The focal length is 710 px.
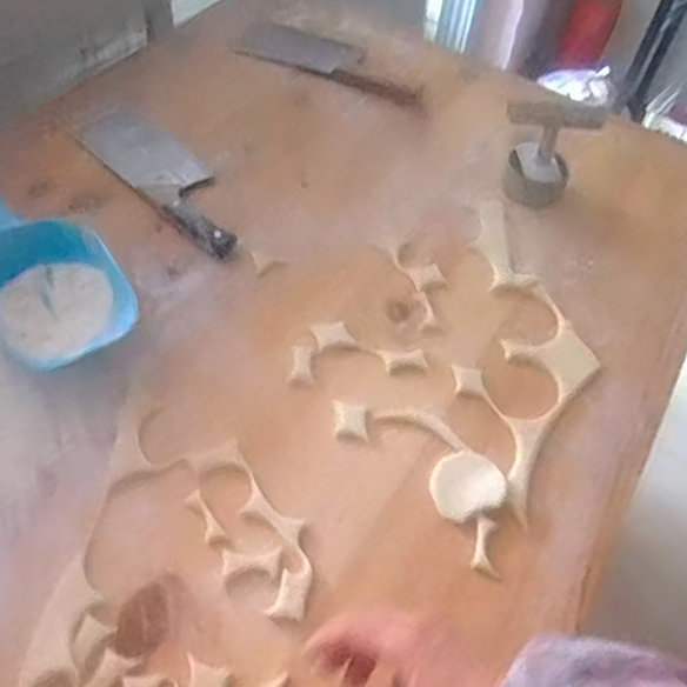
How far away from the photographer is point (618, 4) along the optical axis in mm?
2091

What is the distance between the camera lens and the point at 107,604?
1.688 ft

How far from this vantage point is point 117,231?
2.473 ft

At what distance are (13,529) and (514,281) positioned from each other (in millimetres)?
520

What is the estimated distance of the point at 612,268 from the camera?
2.570 ft

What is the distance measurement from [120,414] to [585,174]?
1.936ft

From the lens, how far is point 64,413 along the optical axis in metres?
0.61

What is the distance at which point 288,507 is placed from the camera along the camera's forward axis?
574mm

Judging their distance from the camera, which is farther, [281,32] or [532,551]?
[281,32]

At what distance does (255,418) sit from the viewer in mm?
620

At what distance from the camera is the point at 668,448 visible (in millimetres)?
1761

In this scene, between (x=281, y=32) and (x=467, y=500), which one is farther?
(x=281, y=32)

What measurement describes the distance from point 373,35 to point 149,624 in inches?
34.32

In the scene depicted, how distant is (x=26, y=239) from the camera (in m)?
0.65

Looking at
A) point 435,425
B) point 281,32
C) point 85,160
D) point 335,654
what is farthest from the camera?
point 281,32

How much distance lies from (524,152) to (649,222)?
17.2 cm

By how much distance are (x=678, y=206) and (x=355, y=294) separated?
1.413 feet

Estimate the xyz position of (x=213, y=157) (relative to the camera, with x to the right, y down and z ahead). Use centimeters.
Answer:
(-15.2, -21.9, 83.8)

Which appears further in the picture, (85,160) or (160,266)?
(85,160)

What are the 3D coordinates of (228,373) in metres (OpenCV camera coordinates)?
(-0.104, 0.027, 0.645)

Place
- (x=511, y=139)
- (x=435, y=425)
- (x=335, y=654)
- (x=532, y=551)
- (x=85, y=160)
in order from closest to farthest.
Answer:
(x=335, y=654)
(x=532, y=551)
(x=435, y=425)
(x=85, y=160)
(x=511, y=139)

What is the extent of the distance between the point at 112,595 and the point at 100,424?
0.15 meters

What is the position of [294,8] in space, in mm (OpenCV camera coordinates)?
(-72, -492, 1051)
